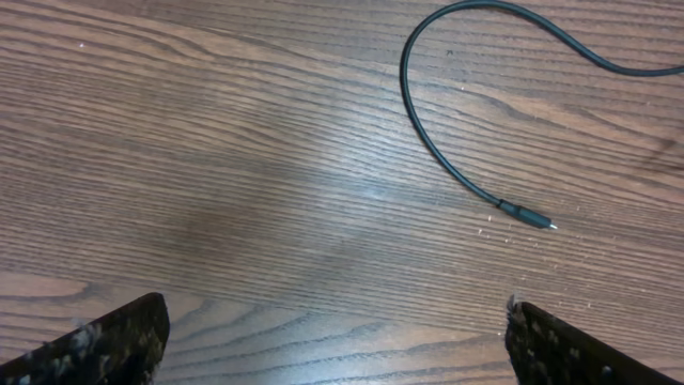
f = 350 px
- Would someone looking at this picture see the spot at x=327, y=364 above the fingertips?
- No.
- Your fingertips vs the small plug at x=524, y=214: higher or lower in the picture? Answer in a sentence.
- In the picture, the fingertips appear lower than the small plug at x=524, y=214.
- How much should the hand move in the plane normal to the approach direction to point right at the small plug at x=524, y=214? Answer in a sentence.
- The alignment correction needed for the small plug at x=524, y=214 in the end effector's frame is 4.7 in right and 1.6 in down.
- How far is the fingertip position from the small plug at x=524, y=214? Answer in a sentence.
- From the end effector fingertips to the small plug at x=524, y=214 it is 7.1 in.
